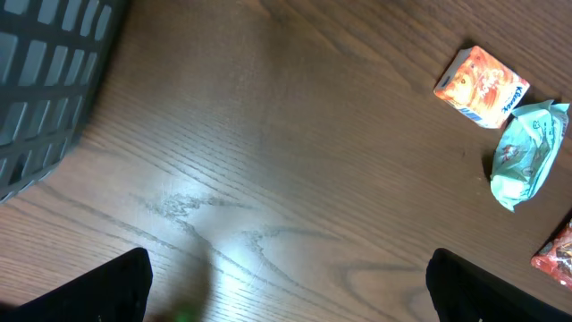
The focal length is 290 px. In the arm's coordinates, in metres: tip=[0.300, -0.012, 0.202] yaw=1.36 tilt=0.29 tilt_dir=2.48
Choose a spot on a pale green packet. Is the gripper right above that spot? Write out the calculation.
Pale green packet: pixel (531, 141)
Going straight down, the gripper lands at: (260, 155)
Gap right in the image ≈ 0.285 m
Gap up in the image ≈ 0.017 m
Image right, in the arm's axes = (cos(yaw), sin(yaw)) = (cos(1.36), sin(1.36)) = (0.209, 0.978)
Image up, in the arm's axes = (-sin(yaw), cos(yaw)) = (-0.978, 0.209)
Move = gap right · image right + gap up · image up = 0.285 · (0.209, 0.978) + 0.017 · (-0.978, 0.209) = (0.043, 0.282) m
Goal = tip + move = (0.300, -0.012) + (0.043, 0.282) = (0.343, 0.270) m
Length of the move = √(0.043² + 0.282²) = 0.285 m
Lined up (within 0.02 m)? 0.285 ≥ 0.02, so no
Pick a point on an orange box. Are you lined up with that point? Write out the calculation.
Orange box: pixel (481, 88)
Going straight down, the gripper lands at: (260, 155)
Gap right in the image ≈ 0.212 m
Gap up in the image ≈ 0.070 m
Image right, in the arm's axes = (cos(yaw), sin(yaw)) = (cos(1.36), sin(1.36)) = (0.209, 0.978)
Image up, in the arm's axes = (-sin(yaw), cos(yaw)) = (-0.978, 0.209)
Move = gap right · image right + gap up · image up = 0.212 · (0.209, 0.978) + 0.070 · (-0.978, 0.209) = (-0.024, 0.222) m
Goal = tip + move = (0.300, -0.012) + (-0.024, 0.222) = (0.276, 0.210) m
Length of the move = √((-0.024)² + 0.222²) = 0.223 m
Lined up (within 0.02 m)? 0.223 ≥ 0.02, so no
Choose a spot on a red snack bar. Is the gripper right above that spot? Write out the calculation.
Red snack bar: pixel (552, 259)
Going straight down, the gripper lands at: (260, 155)
Gap right in the image ≈ 0.373 m
Gap up in the image ≈ -0.139 m
Image right, in the arm's axes = (cos(yaw), sin(yaw)) = (cos(1.36), sin(1.36)) = (0.209, 0.978)
Image up, in the arm's axes = (-sin(yaw), cos(yaw)) = (-0.978, 0.209)
Move = gap right · image right + gap up · image up = 0.373 · (0.209, 0.978) + (-0.139) · (-0.978, 0.209) = (0.214, 0.336) m
Goal = tip + move = (0.300, -0.012) + (0.214, 0.336) = (0.514, 0.324) m
Length of the move = √(0.214² + 0.336²) = 0.398 m
Lined up (within 0.02 m)? 0.398 ≥ 0.02, so no
